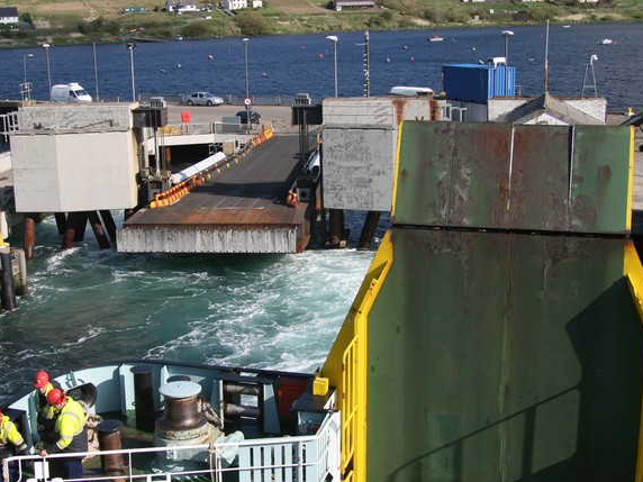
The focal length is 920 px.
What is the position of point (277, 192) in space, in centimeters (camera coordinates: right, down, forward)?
(-207, -226, 4280)

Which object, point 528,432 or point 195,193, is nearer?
point 528,432

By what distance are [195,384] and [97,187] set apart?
28.3 metres

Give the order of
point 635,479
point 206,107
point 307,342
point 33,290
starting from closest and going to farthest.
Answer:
point 635,479 < point 307,342 < point 33,290 < point 206,107

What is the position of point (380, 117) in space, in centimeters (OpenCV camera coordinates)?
(249, -523, 3893)

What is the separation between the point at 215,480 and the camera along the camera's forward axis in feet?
37.7

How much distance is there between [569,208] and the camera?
1137 cm

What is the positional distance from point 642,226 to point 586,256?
3075 centimetres

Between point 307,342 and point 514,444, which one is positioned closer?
point 514,444

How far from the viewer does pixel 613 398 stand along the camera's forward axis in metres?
11.2

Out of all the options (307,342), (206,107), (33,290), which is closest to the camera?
(307,342)

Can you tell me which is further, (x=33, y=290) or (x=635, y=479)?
(x=33, y=290)

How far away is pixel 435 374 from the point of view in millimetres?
11798

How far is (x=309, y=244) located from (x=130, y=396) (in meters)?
28.8

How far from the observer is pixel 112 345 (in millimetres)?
31385

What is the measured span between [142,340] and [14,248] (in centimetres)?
1210

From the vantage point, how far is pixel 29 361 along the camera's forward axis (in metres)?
30.1

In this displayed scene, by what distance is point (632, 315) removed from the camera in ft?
36.3

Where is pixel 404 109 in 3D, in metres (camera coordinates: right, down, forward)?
(3.56, -5.68, 39.86)

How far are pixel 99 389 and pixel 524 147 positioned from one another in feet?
27.5

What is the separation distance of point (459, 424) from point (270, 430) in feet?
13.5

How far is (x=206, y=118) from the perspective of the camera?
226 feet

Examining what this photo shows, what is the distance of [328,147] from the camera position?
38830 mm
